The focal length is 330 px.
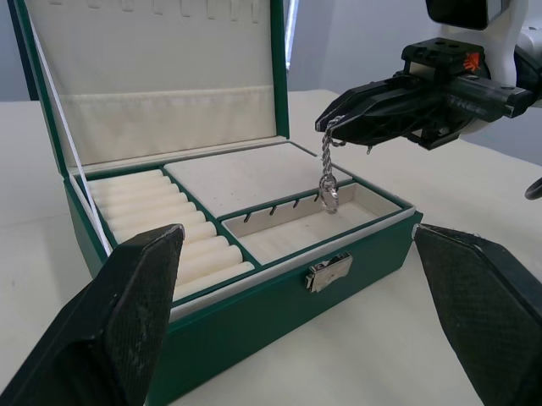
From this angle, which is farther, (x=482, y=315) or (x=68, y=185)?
(x=68, y=185)

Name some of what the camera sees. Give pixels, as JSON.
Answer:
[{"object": "chain", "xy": [328, 170]}]

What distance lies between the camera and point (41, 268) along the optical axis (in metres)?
0.246

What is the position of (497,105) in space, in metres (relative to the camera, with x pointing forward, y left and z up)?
(0.166, -0.115, 0.049)

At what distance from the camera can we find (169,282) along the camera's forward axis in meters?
0.089

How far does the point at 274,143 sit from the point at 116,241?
0.202m

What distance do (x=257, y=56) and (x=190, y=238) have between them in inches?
8.83

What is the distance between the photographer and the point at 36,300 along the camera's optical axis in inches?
8.68

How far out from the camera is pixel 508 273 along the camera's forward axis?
6.5 cm

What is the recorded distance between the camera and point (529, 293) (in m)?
0.061

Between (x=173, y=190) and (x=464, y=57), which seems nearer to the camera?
(x=464, y=57)

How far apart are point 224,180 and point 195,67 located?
117 millimetres

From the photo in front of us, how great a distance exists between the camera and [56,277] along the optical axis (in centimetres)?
24.0

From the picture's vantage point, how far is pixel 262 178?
11.17 inches

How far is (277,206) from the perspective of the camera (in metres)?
0.248

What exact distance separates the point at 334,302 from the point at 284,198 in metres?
0.085

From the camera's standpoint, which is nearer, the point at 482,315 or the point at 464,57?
the point at 482,315

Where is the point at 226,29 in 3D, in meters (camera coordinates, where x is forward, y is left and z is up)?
(0.318, 0.043, 0.167)
